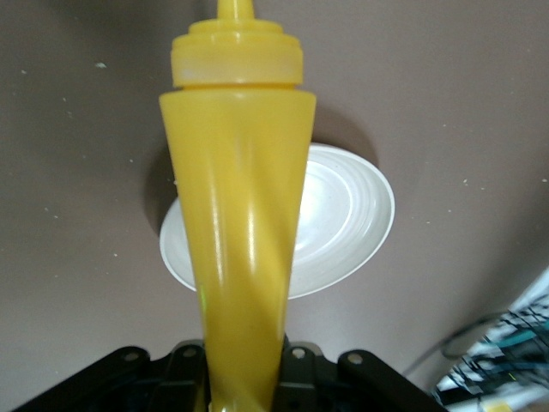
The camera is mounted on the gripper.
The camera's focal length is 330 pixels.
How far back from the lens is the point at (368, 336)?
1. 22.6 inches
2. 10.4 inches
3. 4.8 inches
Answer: 1. 22.6 inches
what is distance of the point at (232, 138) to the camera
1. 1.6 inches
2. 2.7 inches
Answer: 2. 2.7 inches
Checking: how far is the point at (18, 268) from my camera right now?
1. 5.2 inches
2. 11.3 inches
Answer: 2. 11.3 inches
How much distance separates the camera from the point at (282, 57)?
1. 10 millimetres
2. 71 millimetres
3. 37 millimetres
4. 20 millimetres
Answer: 2. 71 millimetres
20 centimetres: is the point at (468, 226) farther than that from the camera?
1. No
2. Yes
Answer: 2. Yes
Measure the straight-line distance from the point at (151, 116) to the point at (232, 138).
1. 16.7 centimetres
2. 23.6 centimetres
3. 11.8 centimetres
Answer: 1. 16.7 centimetres
